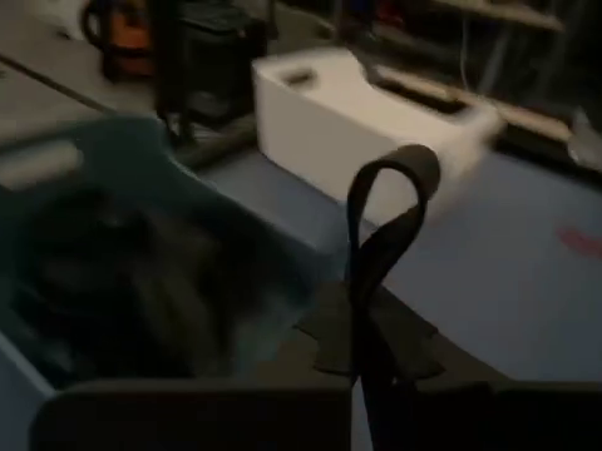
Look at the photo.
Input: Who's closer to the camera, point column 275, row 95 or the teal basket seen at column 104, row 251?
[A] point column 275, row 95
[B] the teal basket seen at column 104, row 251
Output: B
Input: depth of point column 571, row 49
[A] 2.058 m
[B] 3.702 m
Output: A
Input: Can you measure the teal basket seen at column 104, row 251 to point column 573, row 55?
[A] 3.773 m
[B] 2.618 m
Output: B
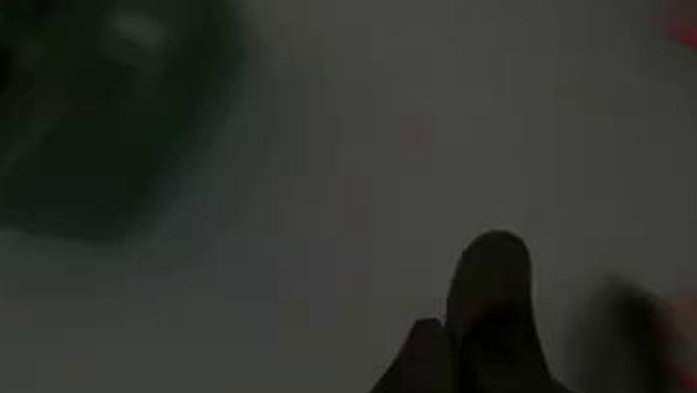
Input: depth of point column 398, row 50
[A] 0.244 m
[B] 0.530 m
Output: A
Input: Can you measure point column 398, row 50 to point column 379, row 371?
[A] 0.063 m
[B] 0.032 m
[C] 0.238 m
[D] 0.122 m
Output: D
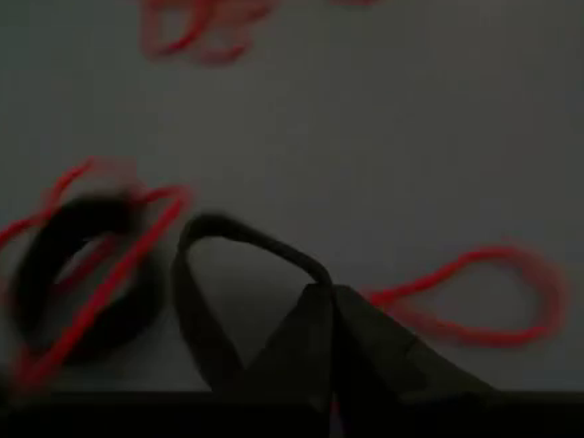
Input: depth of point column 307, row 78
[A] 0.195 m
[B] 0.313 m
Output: A
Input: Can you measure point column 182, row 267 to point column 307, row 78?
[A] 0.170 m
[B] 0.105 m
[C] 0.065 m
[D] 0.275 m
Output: B
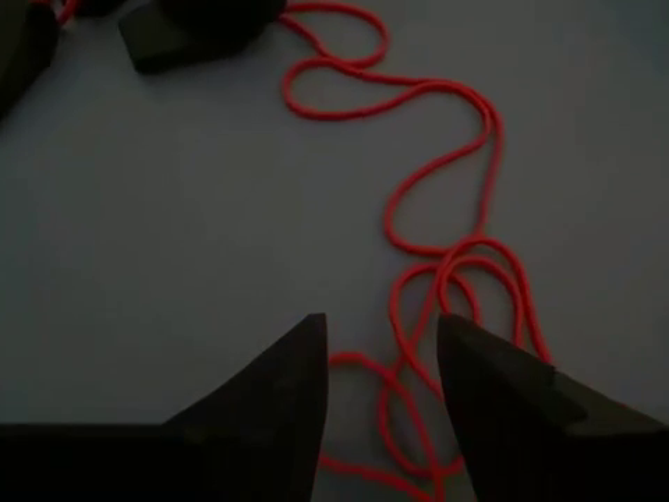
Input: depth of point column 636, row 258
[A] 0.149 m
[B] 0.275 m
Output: A
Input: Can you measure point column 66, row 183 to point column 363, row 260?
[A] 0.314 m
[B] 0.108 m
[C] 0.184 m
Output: B
